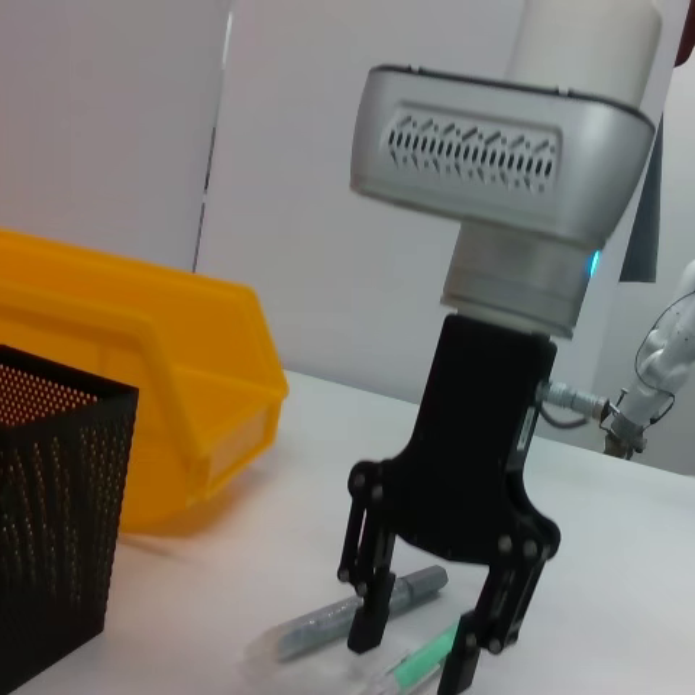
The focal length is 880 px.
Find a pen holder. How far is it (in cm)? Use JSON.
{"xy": [26, 507], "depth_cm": 30.9}
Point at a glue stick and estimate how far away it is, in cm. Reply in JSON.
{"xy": [319, 629], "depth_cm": 39.6}
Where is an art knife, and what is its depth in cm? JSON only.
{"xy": [420, 666], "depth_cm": 37.9}
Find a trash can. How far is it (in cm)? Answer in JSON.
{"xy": [128, 340], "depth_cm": 43.2}
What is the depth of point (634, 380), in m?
2.013
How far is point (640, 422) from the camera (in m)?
1.985
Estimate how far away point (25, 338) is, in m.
0.444
